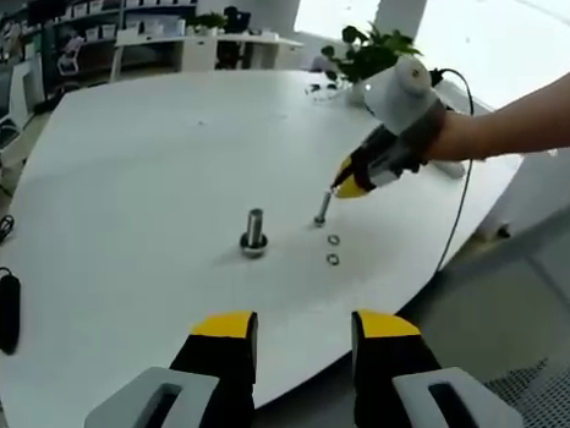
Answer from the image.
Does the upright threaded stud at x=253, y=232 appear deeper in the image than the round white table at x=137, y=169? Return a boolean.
False

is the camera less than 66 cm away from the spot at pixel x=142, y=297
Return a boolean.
True

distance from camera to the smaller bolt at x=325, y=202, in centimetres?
38.4 cm, roughly.

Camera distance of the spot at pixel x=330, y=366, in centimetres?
Estimated at 24.7 cm.

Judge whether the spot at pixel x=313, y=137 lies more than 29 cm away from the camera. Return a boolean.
True

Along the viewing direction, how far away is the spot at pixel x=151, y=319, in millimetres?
249 mm, roughly.

